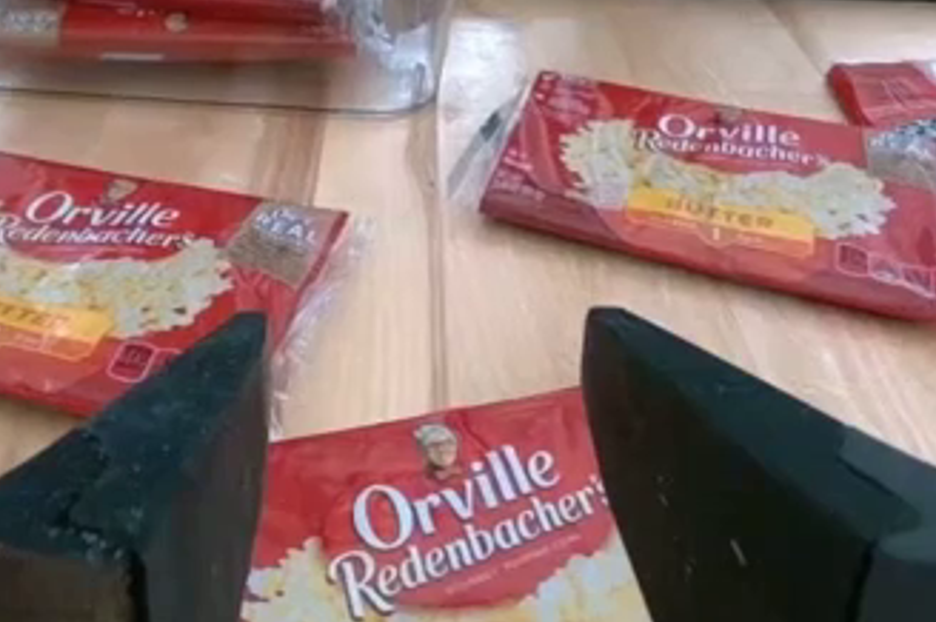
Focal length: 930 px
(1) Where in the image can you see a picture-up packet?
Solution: (x=449, y=583)
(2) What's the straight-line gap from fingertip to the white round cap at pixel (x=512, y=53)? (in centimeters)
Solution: White round cap not visible
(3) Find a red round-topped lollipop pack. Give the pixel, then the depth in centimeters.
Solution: Not in the image
